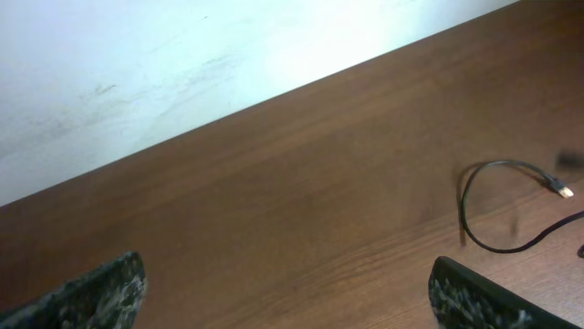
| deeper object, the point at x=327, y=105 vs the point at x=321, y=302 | The point at x=327, y=105 |
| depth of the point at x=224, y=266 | 50.4 centimeters |
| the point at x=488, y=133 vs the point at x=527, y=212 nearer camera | The point at x=527, y=212 |
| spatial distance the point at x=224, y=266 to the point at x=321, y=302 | 17.3 centimeters |
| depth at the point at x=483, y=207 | 48.7 centimeters |
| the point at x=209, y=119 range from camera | 66.1 centimeters |
